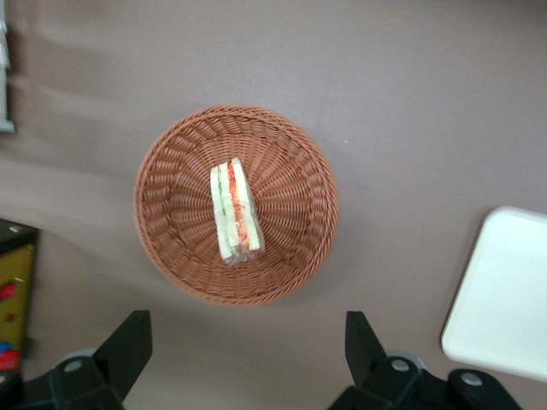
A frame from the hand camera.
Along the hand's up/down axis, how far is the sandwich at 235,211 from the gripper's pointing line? I'd say 0.5 cm up.
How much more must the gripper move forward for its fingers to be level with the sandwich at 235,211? Looks like 27.4 cm.
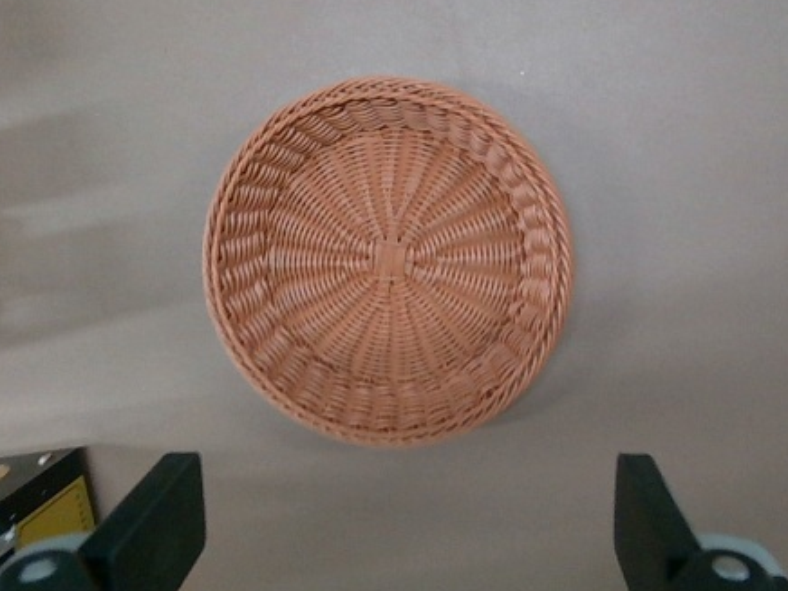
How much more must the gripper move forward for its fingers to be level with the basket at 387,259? Looks like 42.8 cm.
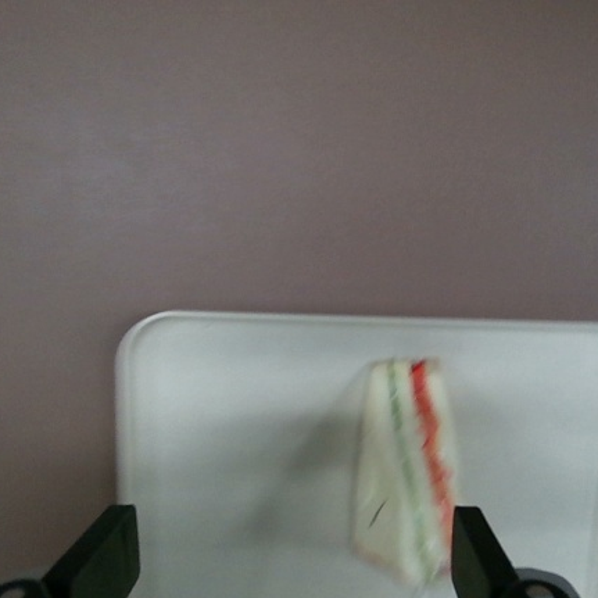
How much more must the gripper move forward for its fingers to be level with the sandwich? Looks like 18.8 cm.
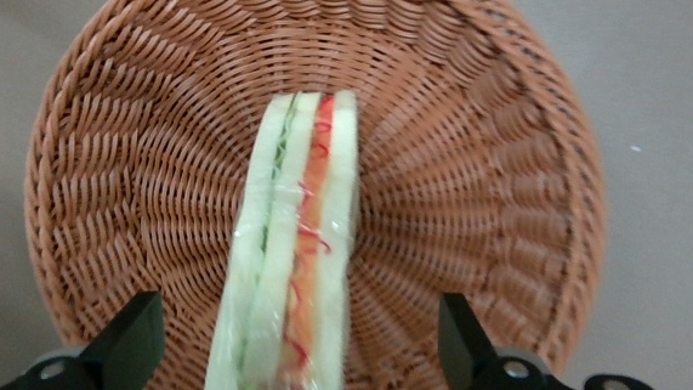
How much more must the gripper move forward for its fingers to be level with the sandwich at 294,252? Looks like 3.1 cm.
